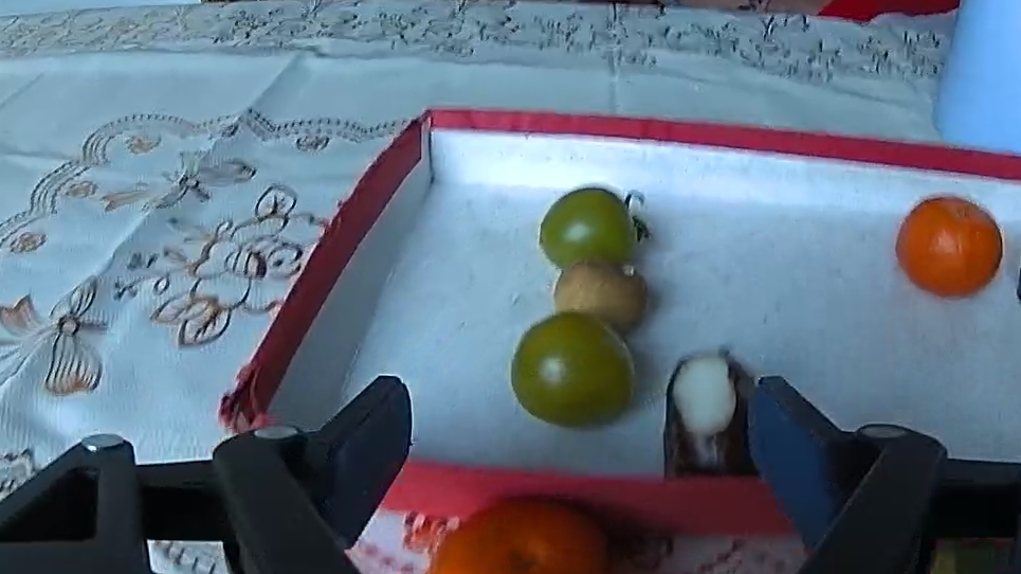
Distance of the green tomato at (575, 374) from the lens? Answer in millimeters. 220 mm or so.
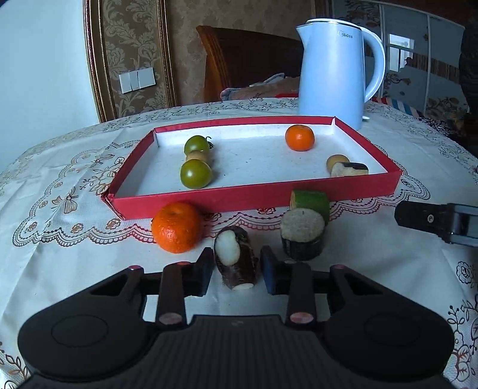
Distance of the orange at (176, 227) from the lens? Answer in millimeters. 167 mm or so.
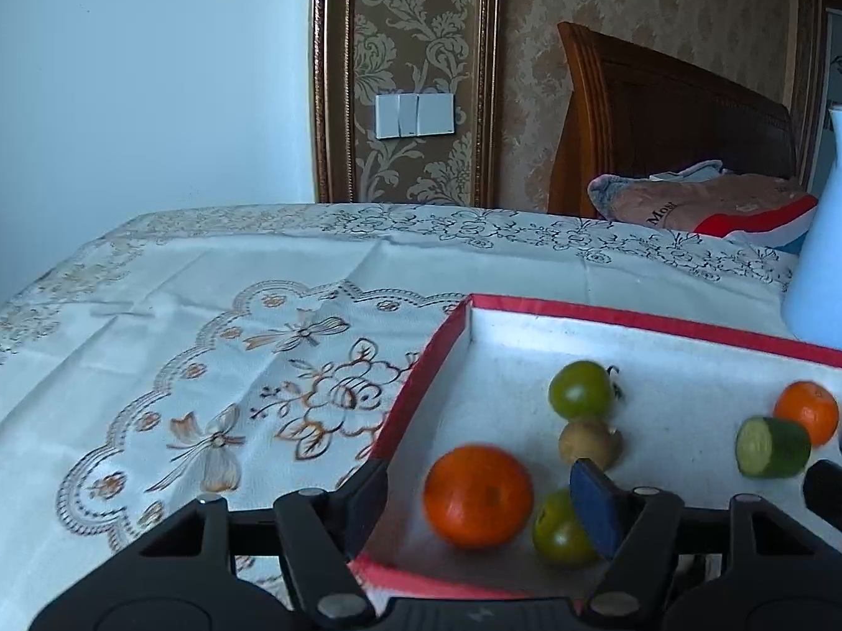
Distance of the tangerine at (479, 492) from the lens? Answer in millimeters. 171 mm or so.
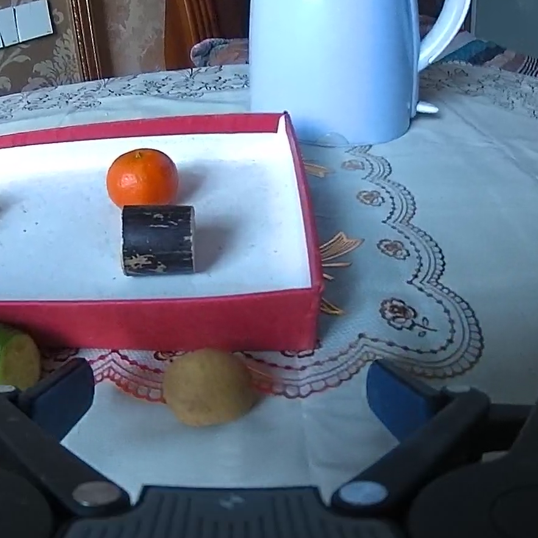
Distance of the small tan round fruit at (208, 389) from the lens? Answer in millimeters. 149 mm or so.
